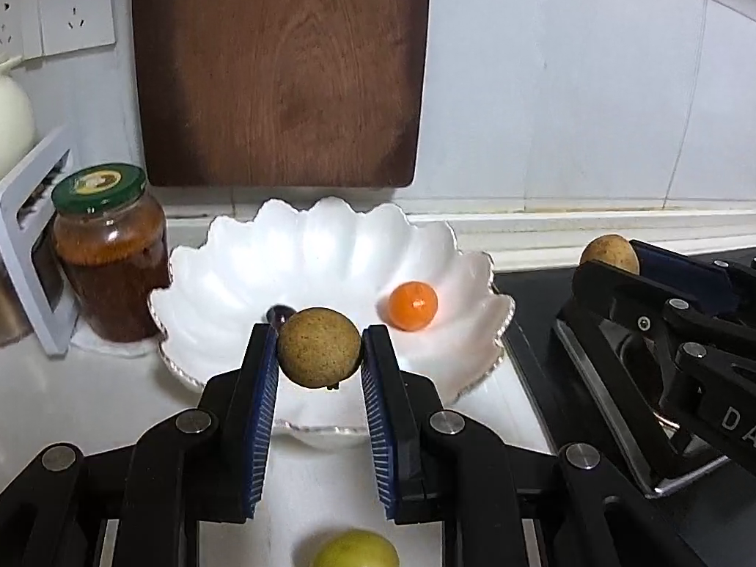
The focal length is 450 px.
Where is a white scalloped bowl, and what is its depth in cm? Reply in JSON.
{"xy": [330, 255], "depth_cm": 46.6}
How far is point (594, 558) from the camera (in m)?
0.038
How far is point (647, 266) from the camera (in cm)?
14.3
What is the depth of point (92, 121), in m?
0.429
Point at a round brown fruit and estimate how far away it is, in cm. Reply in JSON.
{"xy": [317, 338], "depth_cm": 11.1}
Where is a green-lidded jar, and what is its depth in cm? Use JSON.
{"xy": [110, 225], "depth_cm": 32.6}
